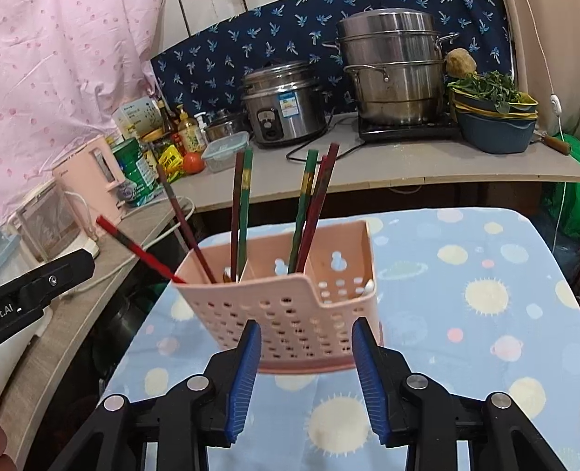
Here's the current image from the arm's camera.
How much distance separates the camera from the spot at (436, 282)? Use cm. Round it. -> It's roughly 35 cm from the lens.
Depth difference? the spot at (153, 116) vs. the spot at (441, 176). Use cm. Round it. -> Roughly 57 cm farther from the camera.
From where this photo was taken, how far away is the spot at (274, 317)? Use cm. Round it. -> The depth is 25 cm.
